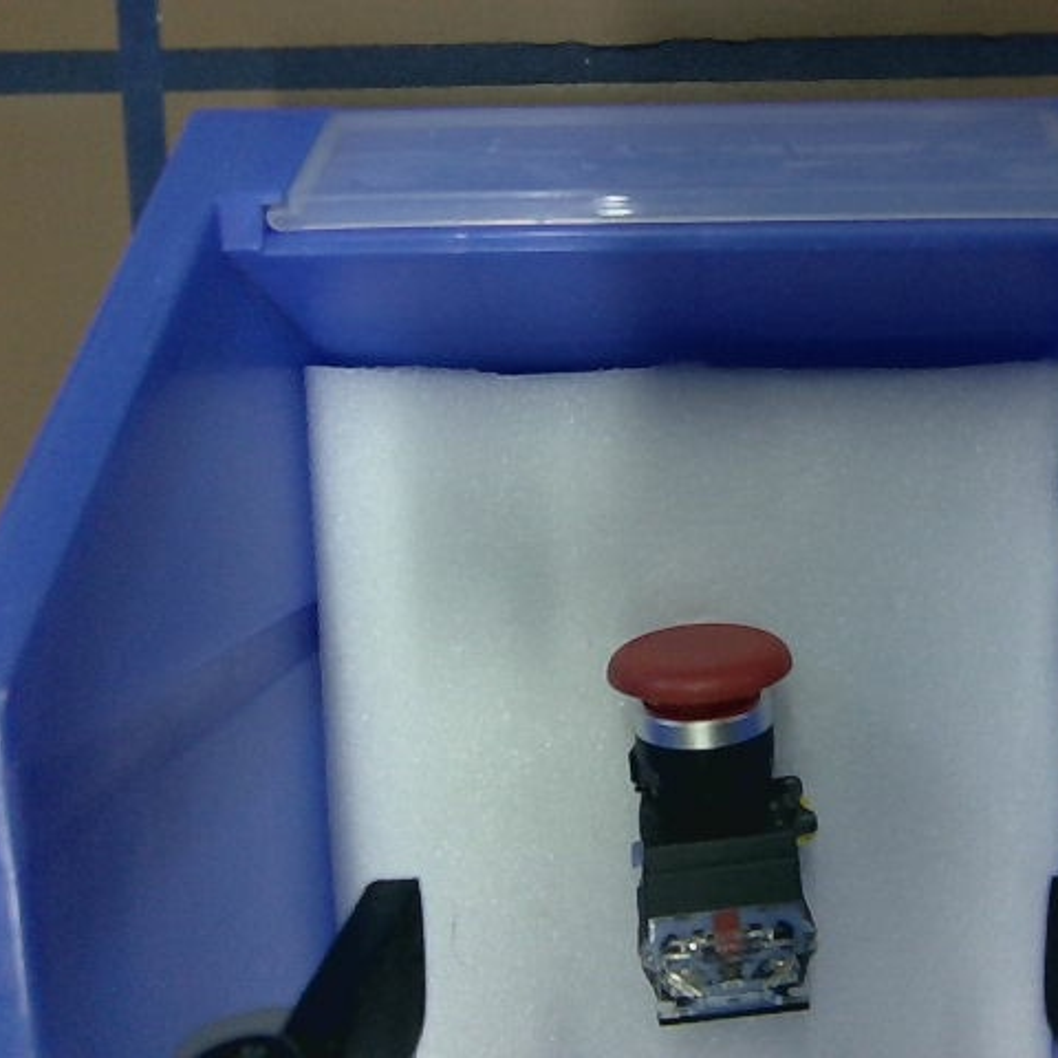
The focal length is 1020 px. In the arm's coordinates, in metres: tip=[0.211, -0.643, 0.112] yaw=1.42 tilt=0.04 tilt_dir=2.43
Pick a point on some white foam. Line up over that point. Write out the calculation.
White foam: pixel (514, 527)
Going straight down, the gripper lands at: (722, 799)
Gap right in the picture ~ -0.044 m
Gap up in the picture ~ 0.054 m
Picture right, in the arm's axes = (cos(yaw), sin(yaw)) = (cos(1.42), sin(1.42)) = (0.150, 0.989)
Picture up, in the arm's axes = (-sin(yaw), cos(yaw)) = (-0.989, 0.150)
Move = gap right * picture right + gap up * picture up = -0.044 * (0.150, 0.989) + 0.054 * (-0.989, 0.150) = (-0.060, -0.035) m
Goal = tip + move = (0.211, -0.643) + (-0.060, -0.035) = (0.151, -0.678) m
Length of the move = sqrt((-0.060)**2 + (-0.035)**2) = 0.069 m
Lined up before moving (within 0.02 m)? 0.069 >= 0.02, so no
